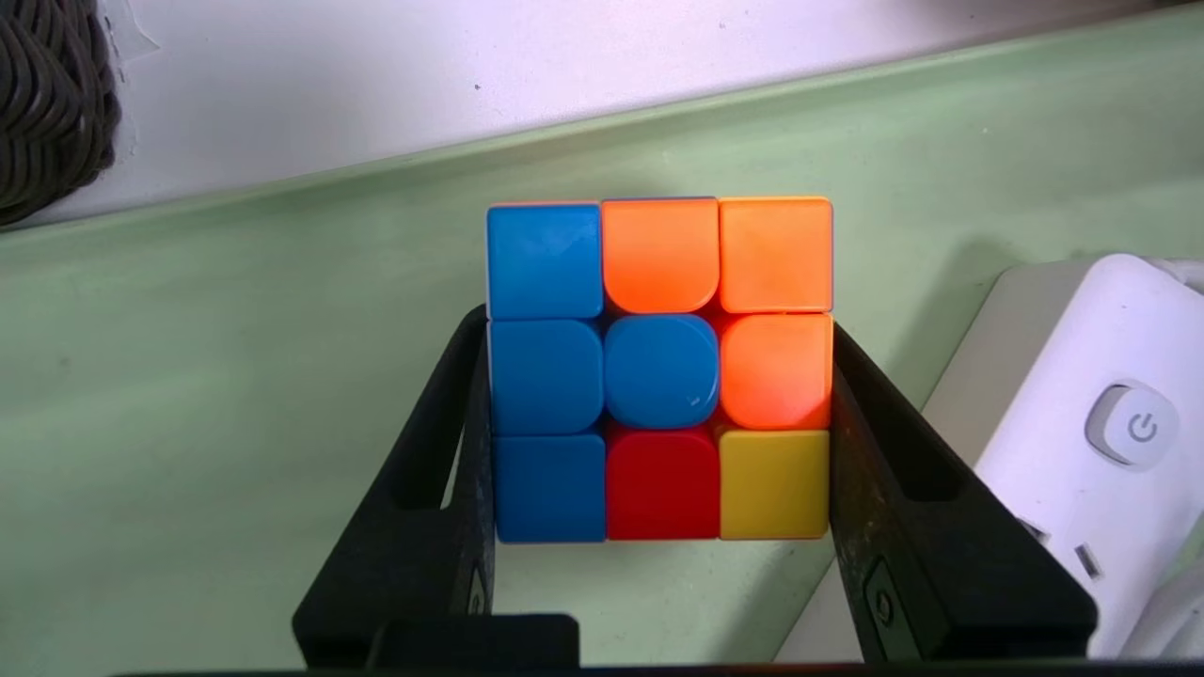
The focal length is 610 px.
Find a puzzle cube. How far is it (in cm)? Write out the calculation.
Pixel: (660, 368)
Edge pixels: (490, 372), (831, 366)
Size in pixels = √((831 − 490)² + (372 − 366)²) = 341 px
Actual size ≈ 6.4 cm
Depth = focal length × actual size ÷ size in pixels = 610 × 6.4 ÷ 341 = 11.4 cm
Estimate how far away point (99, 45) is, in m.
0.155
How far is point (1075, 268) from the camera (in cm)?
13.6
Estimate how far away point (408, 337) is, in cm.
15.9
